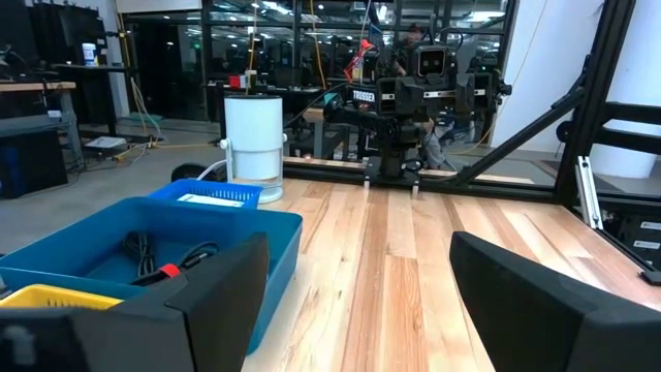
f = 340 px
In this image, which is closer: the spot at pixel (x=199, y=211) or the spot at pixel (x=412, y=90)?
spot at pixel (x=199, y=211)
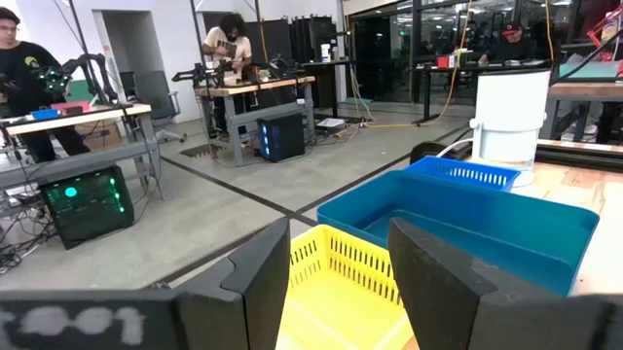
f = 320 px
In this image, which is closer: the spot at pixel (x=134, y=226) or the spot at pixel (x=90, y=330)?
spot at pixel (x=90, y=330)
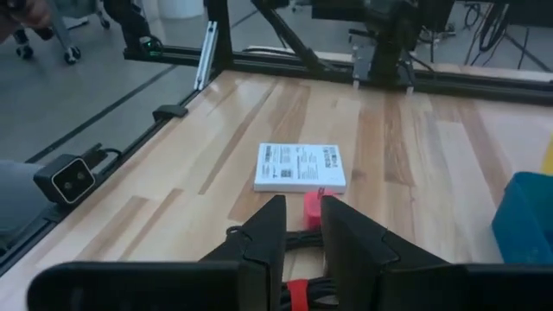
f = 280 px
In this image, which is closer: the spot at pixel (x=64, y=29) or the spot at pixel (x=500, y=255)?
spot at pixel (x=500, y=255)
